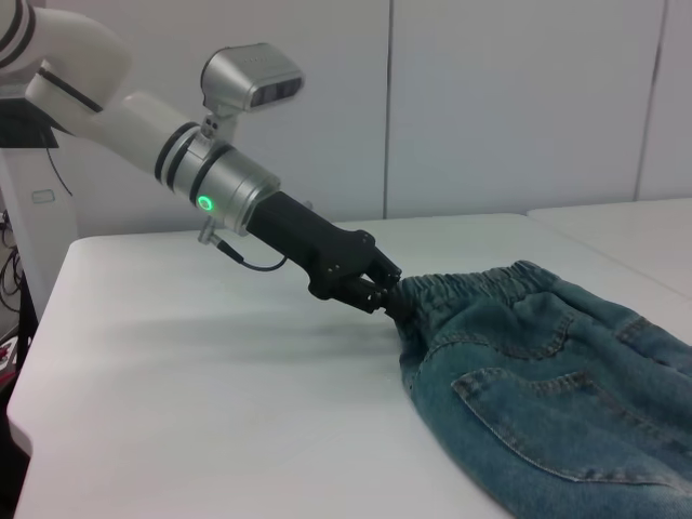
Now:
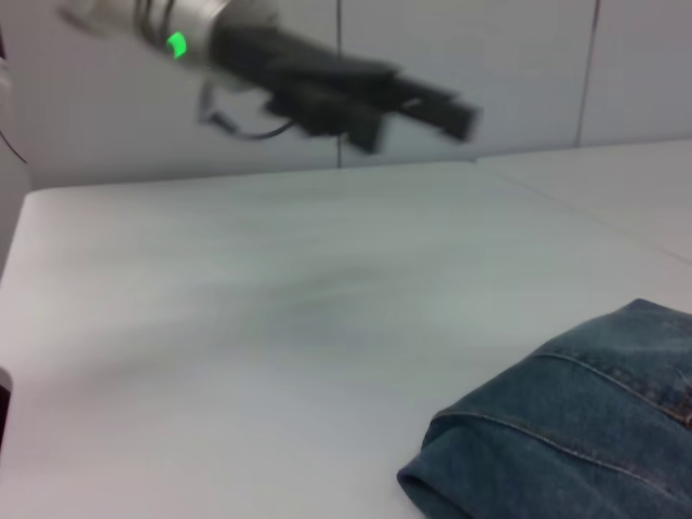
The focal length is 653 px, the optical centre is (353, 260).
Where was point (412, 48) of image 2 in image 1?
[462, 98]
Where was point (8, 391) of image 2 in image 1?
[28, 456]
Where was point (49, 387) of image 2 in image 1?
[68, 456]
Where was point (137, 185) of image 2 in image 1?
[181, 232]
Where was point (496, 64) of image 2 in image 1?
[550, 114]
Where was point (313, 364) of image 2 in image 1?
[345, 442]
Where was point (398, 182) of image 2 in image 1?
[444, 234]
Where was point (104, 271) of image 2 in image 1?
[138, 325]
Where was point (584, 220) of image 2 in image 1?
[644, 282]
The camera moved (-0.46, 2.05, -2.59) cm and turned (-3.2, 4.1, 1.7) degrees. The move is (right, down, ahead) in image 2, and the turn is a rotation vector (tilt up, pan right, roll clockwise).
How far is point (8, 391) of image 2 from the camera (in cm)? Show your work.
Same point in image 1: (28, 456)
Lens distortion: small
Without the rotation = (28, 456) rotated by (3.2, -4.1, -1.7) degrees = (-21, 434)
Shift in y = 434 − 391 = 43 px
Pixels from centre = 434 − 260 = 174 px
Depth = (focal length × move down − pixels from centre × move ahead) ÷ shift = (653 × 2.05 − 174 × (-2.59)) ÷ 43 = (1338.65 − (-450.66)) ÷ 43 = 1789.31 ÷ 43 = 41.6 cm
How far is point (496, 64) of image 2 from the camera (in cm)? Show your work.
Same point in image 1: (550, 114)
Lens distortion: small
Without the rotation = (550, 114) rotated by (3.2, -4.1, -1.7) degrees = (498, 73)
Shift in y = 73 − 64 = 9 px, too small to triangulate
Depth ≈ 90.2 cm
